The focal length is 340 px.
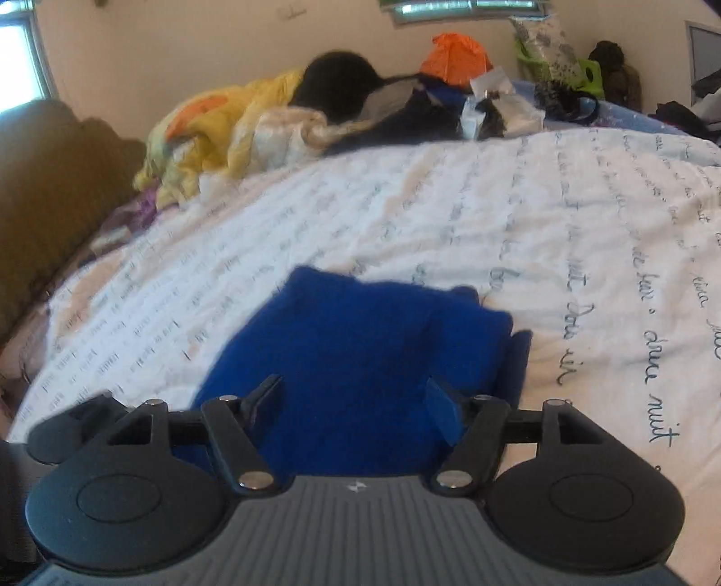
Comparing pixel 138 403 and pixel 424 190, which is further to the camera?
pixel 424 190

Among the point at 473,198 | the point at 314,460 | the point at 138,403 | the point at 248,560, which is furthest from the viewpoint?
the point at 473,198

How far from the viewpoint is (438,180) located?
43.1cm

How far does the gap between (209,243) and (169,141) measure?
553 mm

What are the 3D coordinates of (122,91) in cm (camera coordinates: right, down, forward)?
(-156.7, -140.9, 149.5)

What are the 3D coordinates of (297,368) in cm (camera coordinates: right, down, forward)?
(-3.8, 4.2, 20.8)

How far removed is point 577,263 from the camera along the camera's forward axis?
23.9cm

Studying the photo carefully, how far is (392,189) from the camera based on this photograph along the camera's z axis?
44.5 cm

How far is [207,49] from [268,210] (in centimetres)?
188.0

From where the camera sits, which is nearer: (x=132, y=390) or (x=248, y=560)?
(x=248, y=560)

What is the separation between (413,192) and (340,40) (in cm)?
184.9

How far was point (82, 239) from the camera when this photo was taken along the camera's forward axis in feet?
3.469

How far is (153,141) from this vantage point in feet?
2.673

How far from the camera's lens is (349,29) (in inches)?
60.53

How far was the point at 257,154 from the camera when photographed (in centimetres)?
75.4

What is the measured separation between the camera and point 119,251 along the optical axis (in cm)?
58.3

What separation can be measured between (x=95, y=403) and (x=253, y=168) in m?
0.739
